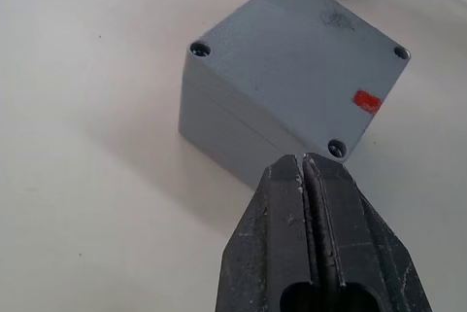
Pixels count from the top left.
The distance from the camera to the lid is 0.157m.
A grasp on the lid requires a jaw opening of about 0.070m.
